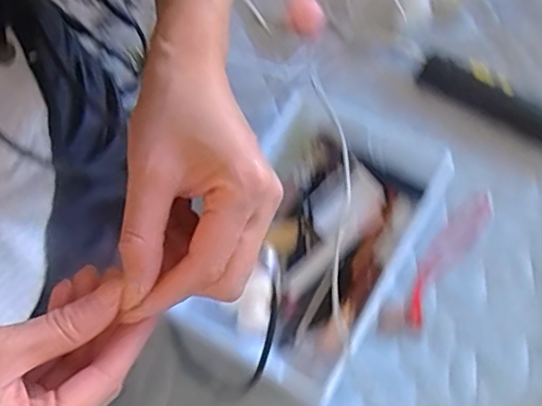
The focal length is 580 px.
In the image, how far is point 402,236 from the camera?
492 millimetres

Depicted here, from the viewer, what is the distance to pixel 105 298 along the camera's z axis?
9.97 inches

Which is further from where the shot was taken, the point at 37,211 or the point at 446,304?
the point at 446,304

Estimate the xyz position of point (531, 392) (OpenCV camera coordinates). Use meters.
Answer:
(0.202, 0.147, 0.442)

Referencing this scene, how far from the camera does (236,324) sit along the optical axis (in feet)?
1.53

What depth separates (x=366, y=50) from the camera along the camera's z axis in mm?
589

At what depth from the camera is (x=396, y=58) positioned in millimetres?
579

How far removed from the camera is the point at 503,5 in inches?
23.63

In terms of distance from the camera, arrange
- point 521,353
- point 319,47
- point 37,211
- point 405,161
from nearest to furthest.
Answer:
point 37,211, point 521,353, point 405,161, point 319,47

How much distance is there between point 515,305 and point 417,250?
91mm

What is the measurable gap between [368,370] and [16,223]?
278 mm

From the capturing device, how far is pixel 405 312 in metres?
0.47

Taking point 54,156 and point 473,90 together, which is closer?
point 54,156

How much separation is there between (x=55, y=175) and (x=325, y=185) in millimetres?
223

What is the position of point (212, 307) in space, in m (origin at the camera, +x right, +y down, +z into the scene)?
(-0.048, 0.087, 0.476)

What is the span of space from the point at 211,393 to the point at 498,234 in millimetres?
278

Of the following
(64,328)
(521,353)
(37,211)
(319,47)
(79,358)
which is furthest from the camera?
(319,47)

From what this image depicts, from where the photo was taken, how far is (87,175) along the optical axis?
16.22 inches

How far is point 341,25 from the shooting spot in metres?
0.60

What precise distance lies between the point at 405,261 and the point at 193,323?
185mm

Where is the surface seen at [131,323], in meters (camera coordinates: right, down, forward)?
(-0.063, 0.054, 0.260)

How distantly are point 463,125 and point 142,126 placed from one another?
1.226ft

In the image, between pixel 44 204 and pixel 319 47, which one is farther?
pixel 319 47
